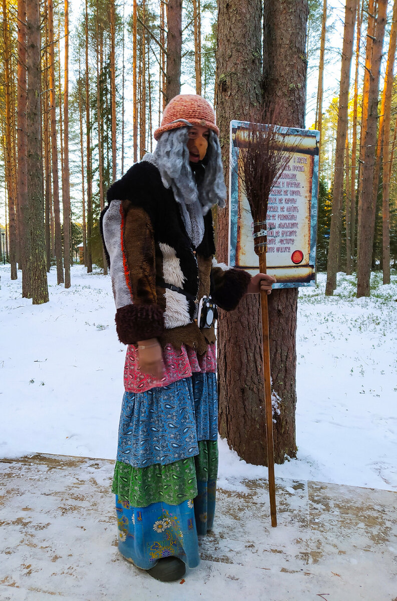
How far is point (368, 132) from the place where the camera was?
11.7m

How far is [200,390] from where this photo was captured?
2012 mm

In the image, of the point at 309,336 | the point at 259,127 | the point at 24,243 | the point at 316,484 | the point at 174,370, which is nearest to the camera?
the point at 174,370

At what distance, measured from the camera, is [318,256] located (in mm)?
24672

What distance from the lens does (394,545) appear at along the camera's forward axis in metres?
2.08

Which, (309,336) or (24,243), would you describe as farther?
(24,243)

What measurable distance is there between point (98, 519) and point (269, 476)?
38.6 inches

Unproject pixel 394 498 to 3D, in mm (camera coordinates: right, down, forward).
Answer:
(1219, 1230, 2535)

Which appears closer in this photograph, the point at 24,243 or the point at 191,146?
the point at 191,146

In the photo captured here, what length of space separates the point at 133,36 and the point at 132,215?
674 inches

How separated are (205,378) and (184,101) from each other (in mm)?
1289

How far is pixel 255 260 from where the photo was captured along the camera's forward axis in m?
2.81

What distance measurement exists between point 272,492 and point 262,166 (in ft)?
5.67

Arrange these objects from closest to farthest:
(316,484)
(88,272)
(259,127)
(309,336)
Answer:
(259,127) < (316,484) < (309,336) < (88,272)

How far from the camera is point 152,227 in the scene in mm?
1729

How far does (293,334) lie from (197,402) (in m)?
1.20

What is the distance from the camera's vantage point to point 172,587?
1.79 m

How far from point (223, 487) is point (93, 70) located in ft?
71.3

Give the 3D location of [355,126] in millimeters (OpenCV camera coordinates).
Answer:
(6901, -7637, 17922)

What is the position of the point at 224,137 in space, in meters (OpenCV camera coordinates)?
(0.18, -1.14, 2.86)

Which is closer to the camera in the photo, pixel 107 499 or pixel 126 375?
pixel 126 375

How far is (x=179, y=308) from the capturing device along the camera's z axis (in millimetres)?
1817

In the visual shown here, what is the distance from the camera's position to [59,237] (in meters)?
17.6
